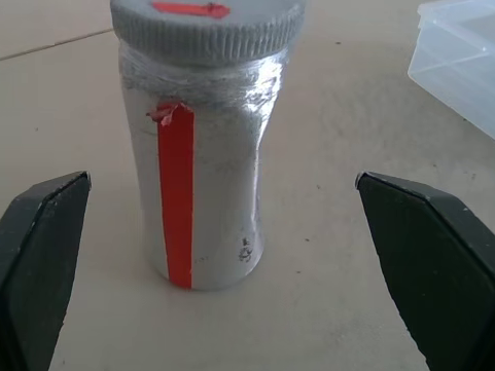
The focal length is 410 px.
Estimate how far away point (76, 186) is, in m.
0.097
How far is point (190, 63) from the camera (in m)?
0.089
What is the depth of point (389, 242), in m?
0.089
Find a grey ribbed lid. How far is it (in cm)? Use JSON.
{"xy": [264, 0], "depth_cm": 9.2}
